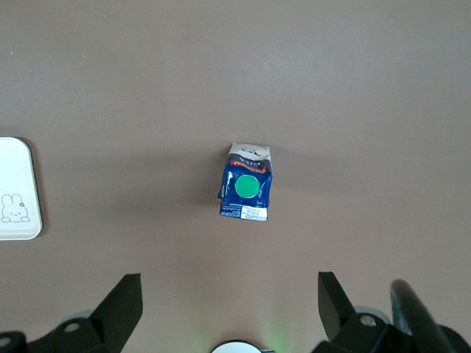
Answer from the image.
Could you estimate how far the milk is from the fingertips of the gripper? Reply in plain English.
From the fingertips, the distance to the milk comes to 25.8 centimeters.

